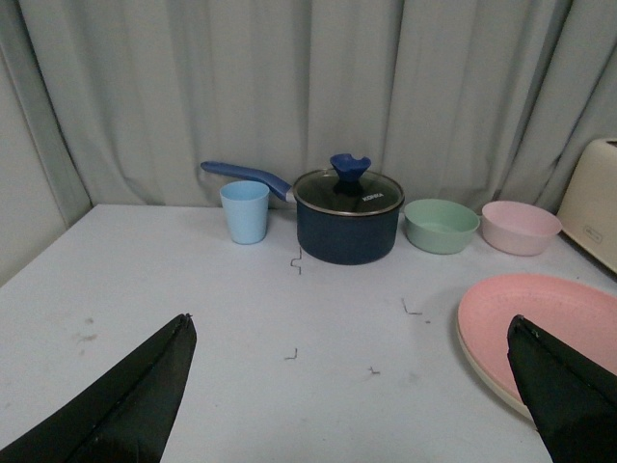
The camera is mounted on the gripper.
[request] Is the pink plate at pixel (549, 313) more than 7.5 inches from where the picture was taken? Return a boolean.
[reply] True
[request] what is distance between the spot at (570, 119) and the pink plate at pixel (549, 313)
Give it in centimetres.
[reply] 32.4 centimetres
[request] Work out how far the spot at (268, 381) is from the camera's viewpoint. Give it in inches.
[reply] 15.7 inches
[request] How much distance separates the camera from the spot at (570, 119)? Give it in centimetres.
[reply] 59.5 centimetres
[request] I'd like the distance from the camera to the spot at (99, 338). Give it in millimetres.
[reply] 447 millimetres
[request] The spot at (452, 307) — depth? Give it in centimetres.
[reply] 49.9 centimetres
